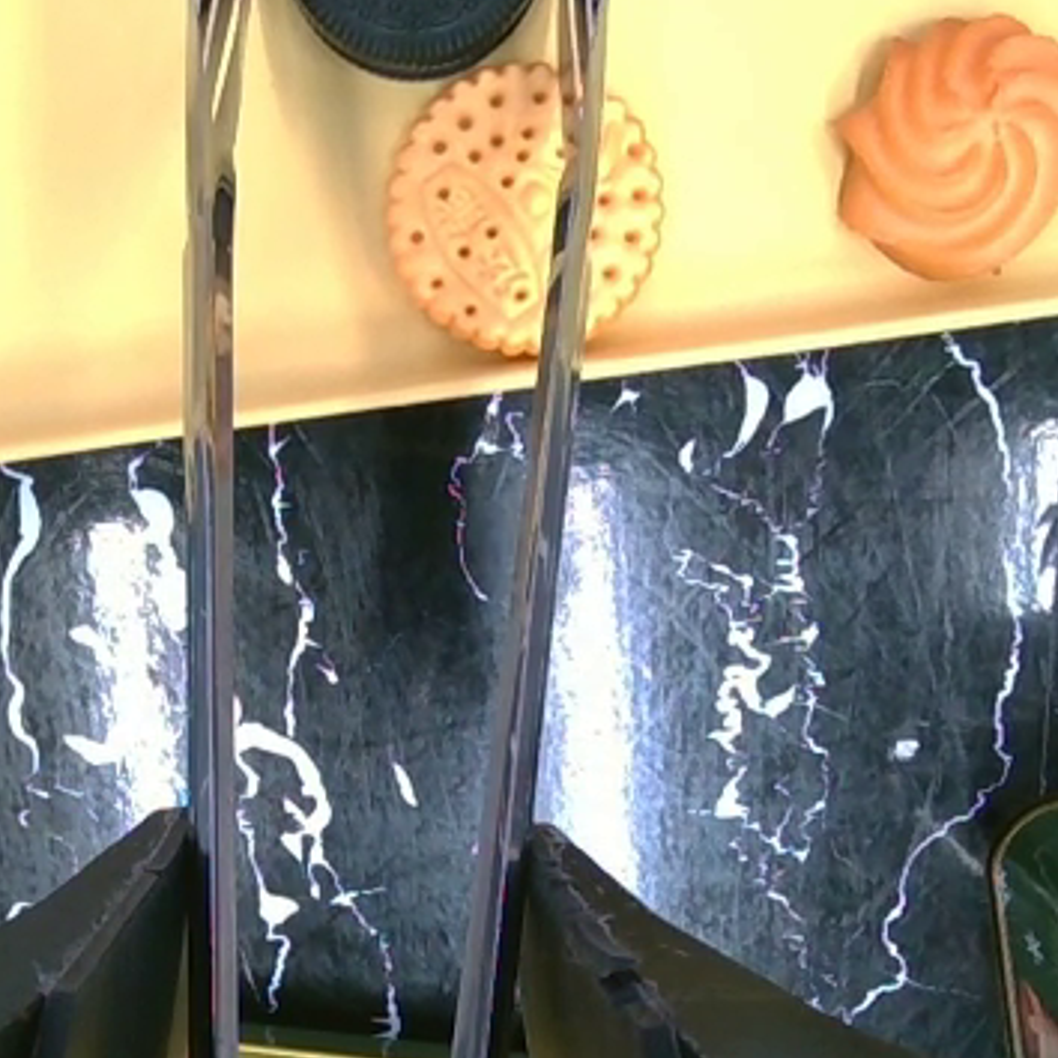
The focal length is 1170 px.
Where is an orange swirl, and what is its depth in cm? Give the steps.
Pixel: (963, 141)
Edges: (879, 83), (1056, 211)
Apparent span = sqrt((1056 - 879)^2 + (211 - 83)^2) = 218 px
Actual span ≈ 3.8 cm
Depth = focal length * actual span / apparent span = 1170 * 3.8 / 218 = 20.4 cm
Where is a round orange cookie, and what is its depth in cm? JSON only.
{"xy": [479, 168], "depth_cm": 19.8}
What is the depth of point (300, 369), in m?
0.216
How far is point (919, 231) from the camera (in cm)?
20.0
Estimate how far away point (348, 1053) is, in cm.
24.9
